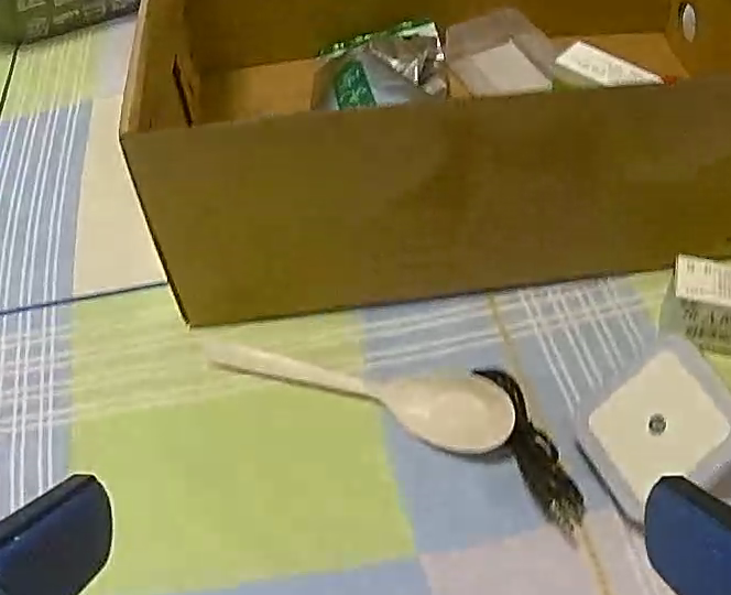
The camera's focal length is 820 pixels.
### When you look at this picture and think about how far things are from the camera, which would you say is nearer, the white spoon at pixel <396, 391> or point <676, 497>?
point <676, 497>

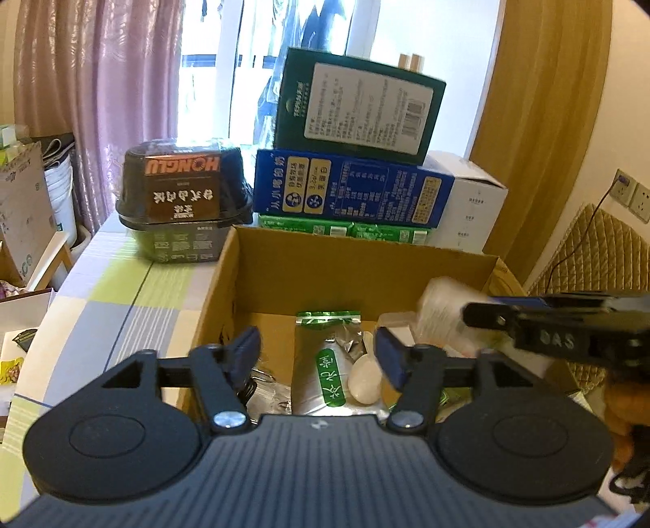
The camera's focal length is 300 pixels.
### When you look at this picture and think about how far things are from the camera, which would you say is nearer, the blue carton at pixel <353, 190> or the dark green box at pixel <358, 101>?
the dark green box

